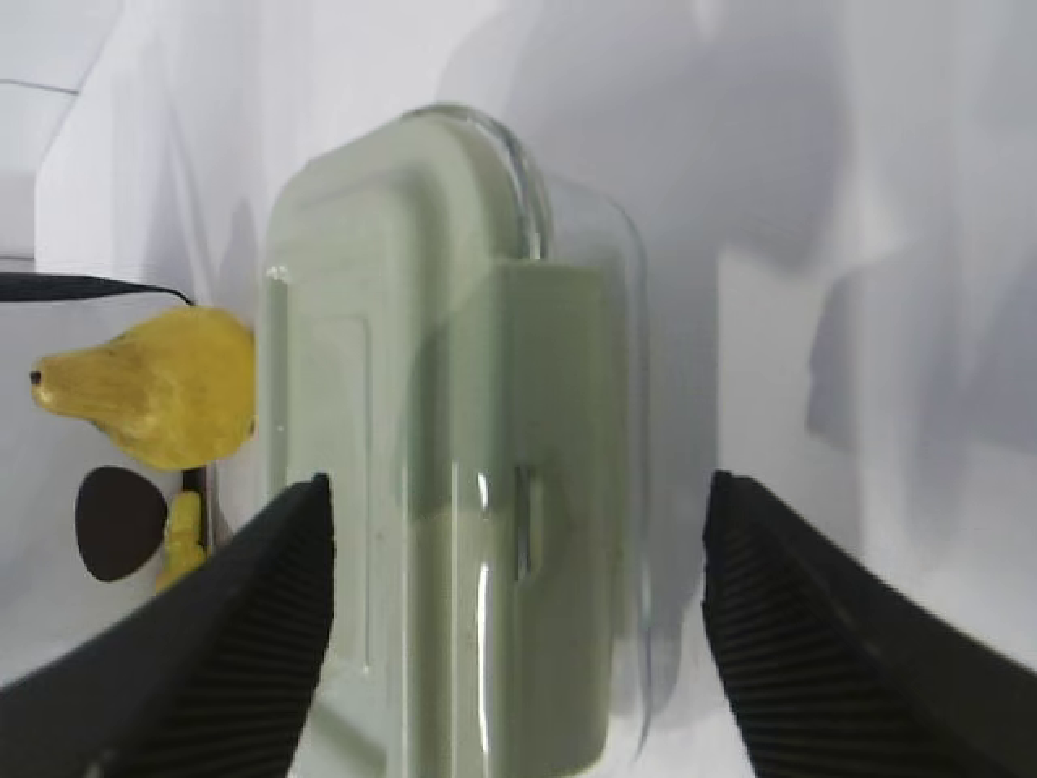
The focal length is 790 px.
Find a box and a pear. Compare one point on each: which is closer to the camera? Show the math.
Box: at (472, 488), depth ≈ 13.1 cm
Pear: at (154, 391), depth ≈ 31.7 cm
Depths: 13.1 < 31.7
Answer: box
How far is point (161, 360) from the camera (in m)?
0.318
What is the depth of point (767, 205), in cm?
15.4
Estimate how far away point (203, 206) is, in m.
0.418
